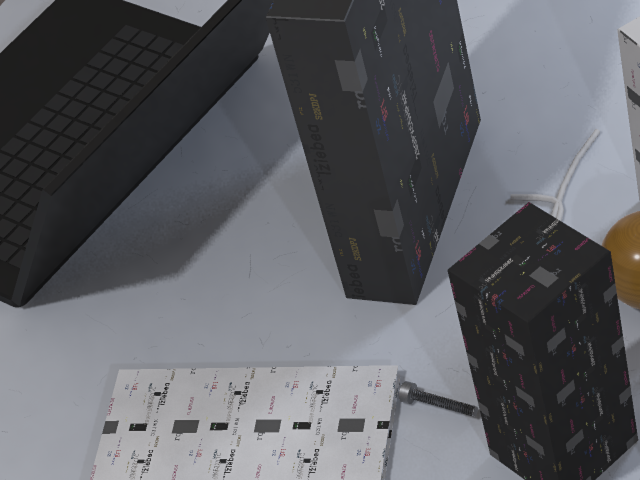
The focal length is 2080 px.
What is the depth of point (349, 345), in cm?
152.0
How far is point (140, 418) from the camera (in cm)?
149.7
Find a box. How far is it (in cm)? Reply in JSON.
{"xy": [545, 348], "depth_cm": 127.4}
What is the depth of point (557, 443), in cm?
133.7
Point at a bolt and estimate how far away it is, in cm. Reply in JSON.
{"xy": [413, 394], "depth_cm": 146.3}
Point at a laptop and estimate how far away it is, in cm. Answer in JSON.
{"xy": [80, 95], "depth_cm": 175.4}
